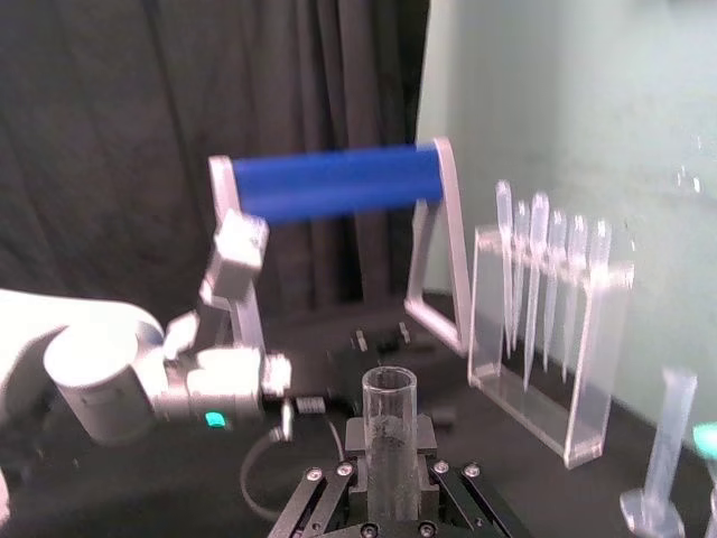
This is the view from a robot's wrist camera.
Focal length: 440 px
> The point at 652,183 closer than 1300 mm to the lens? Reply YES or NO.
YES.
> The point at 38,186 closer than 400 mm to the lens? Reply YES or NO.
NO.
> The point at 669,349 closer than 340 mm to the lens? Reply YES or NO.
NO.
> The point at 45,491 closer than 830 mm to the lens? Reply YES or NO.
YES.
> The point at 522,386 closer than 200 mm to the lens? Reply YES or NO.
NO.
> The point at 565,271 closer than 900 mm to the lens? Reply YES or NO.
YES.
